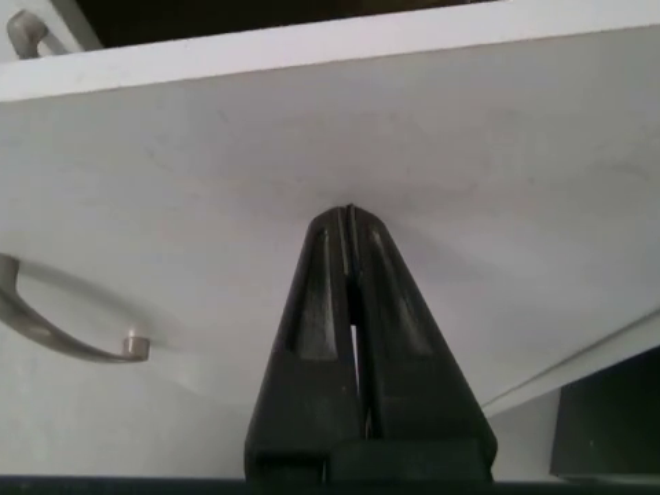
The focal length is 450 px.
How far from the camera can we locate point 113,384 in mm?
858

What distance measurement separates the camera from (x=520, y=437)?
0.745 metres

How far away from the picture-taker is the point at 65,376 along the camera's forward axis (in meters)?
0.876

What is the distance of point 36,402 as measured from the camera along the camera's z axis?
2.836ft

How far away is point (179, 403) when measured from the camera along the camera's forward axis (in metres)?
0.830

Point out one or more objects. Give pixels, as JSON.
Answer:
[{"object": "handle", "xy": [35, 327]}]
